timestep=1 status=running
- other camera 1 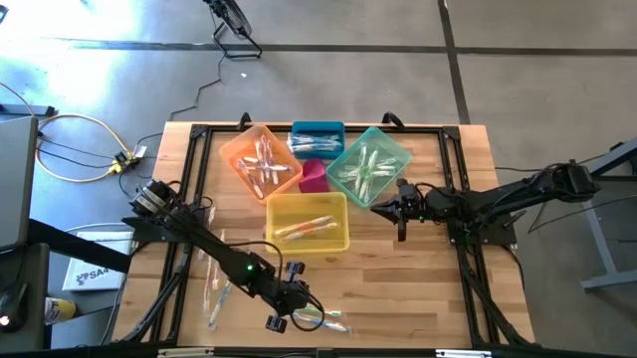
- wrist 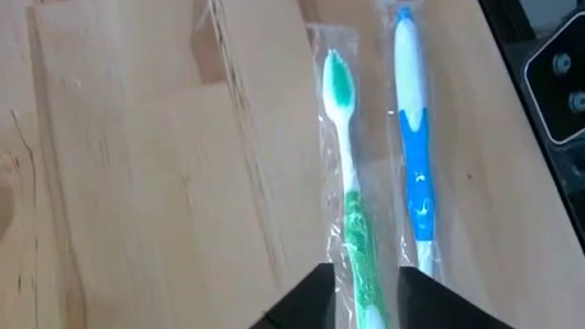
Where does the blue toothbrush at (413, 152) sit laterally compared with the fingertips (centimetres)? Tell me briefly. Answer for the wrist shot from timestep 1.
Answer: Best guess: 2.7 cm right.
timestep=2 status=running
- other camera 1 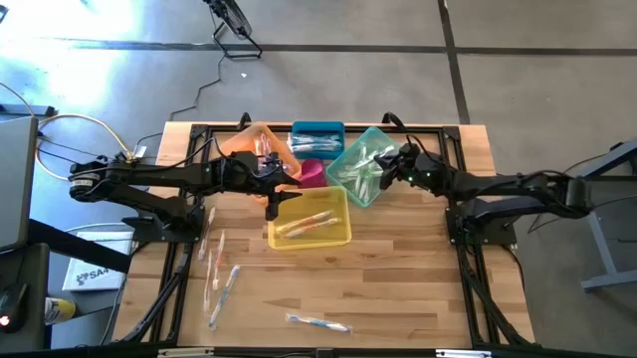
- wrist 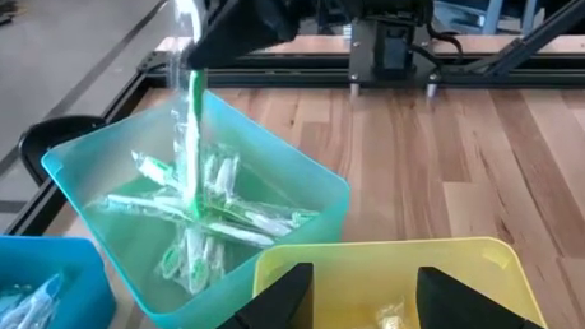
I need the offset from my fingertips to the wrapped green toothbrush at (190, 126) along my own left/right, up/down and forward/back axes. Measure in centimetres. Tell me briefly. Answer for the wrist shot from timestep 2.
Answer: Travel 12.1 cm left, 1.2 cm up and 23.5 cm forward.
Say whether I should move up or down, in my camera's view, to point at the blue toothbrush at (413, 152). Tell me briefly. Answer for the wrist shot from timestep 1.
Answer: Up from the camera's view.
